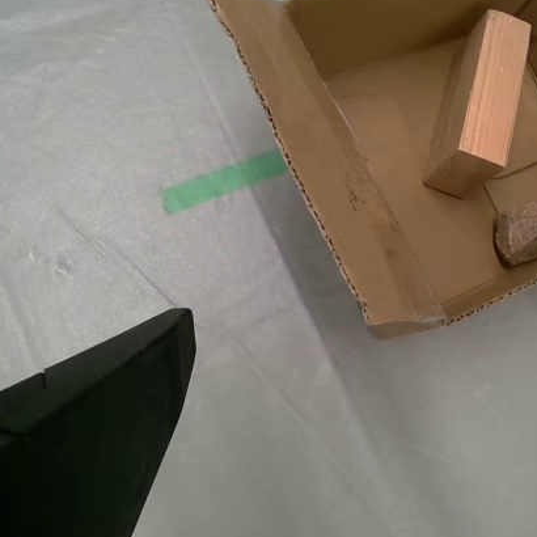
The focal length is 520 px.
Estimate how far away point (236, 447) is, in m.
0.326
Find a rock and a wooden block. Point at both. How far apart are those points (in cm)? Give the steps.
Rock: at (529, 229), depth: about 38.4 cm
Wooden block: at (474, 130), depth: about 34.7 cm
Offset across the image: about 8.4 cm
Depth offset = 38.4 - 34.7 = 3.7 cm
Straight-line distance = sqrt(offset across the image^2 + depth offset^2) = sqrt(8.4^2 + 3.7^2) = 9.2 cm
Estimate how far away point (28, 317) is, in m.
0.315
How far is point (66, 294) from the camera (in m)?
0.323
